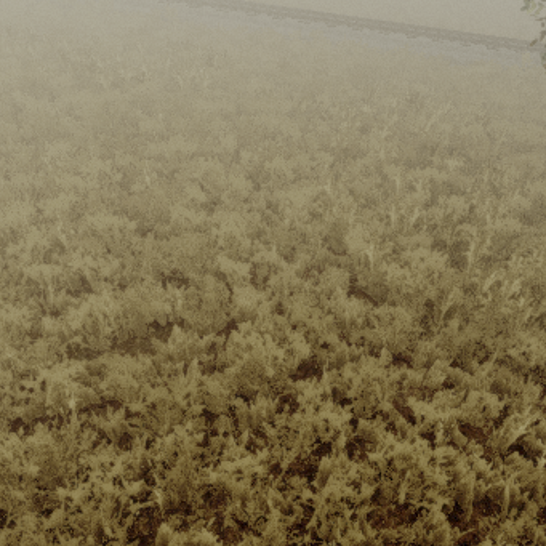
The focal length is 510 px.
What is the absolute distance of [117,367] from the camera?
5.21 metres

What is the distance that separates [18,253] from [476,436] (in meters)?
5.94

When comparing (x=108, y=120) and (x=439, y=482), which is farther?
(x=108, y=120)

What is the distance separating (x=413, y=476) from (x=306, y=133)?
382 inches

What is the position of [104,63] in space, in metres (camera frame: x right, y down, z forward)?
(-4.16, -5.24, 14.43)

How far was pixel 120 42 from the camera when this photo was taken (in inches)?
650

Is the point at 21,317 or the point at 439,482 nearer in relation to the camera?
the point at 439,482

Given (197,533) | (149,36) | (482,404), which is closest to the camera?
(197,533)

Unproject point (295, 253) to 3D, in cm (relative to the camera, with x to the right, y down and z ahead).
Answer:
(38, -26, 783)

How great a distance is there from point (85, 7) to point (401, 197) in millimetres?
17314

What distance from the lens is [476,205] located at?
838cm

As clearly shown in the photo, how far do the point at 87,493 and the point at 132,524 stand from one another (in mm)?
398

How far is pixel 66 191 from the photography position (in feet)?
25.8

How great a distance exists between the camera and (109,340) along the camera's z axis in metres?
6.00

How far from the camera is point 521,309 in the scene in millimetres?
5873

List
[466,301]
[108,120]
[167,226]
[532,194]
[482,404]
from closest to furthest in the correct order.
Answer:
[482,404] → [466,301] → [167,226] → [532,194] → [108,120]

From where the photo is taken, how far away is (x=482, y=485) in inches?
163

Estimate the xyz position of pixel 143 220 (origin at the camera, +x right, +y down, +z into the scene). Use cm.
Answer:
(-189, -74, 816)

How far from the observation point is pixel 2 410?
16.6 feet

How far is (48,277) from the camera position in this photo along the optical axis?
21.7 feet

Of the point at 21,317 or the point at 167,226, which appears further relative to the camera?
the point at 167,226

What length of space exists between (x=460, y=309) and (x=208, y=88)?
10.3 m

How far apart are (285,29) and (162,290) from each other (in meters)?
17.7
